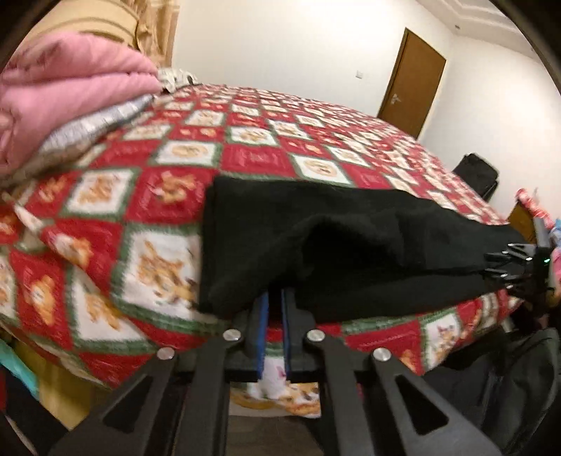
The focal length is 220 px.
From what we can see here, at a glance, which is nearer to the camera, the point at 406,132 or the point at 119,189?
the point at 119,189

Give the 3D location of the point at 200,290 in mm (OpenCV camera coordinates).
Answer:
(-52, 36, 143)

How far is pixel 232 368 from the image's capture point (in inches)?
2.46

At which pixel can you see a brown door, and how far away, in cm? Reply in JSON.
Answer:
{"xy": [414, 81], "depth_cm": 179.5}

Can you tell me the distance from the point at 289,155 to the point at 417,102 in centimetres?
316.5

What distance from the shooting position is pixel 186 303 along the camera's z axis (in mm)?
137

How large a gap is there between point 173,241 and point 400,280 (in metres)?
0.213

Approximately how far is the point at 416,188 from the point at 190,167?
0.457 m

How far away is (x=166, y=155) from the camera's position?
241 millimetres

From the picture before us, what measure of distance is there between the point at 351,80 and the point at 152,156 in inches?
103.73

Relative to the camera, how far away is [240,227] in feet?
0.515

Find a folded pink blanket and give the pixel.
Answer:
(70, 94)

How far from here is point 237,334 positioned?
76 mm

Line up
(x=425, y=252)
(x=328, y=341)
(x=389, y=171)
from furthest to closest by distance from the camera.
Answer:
1. (x=389, y=171)
2. (x=425, y=252)
3. (x=328, y=341)

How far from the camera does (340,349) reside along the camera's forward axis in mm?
67

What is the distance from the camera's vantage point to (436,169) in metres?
0.670

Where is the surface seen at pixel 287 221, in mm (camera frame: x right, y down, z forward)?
(10, -14, 169)

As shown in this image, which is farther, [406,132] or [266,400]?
[406,132]

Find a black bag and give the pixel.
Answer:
(477, 172)

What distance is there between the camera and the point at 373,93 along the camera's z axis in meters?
2.013
